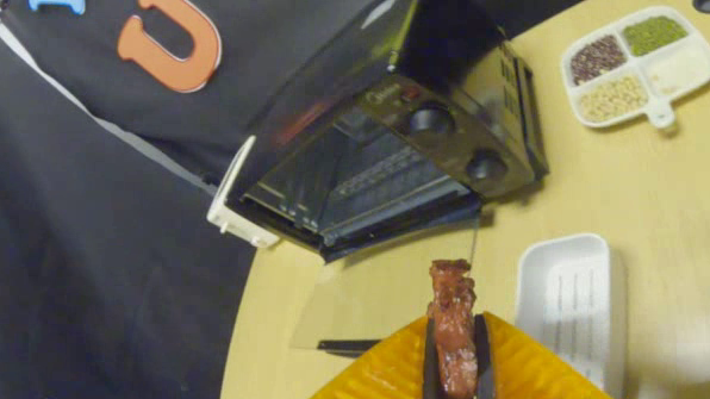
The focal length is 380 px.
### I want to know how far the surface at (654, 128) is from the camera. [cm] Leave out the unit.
25.9

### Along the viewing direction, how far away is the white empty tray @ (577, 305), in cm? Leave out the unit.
23.3

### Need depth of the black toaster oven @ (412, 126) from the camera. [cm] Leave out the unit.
27.6

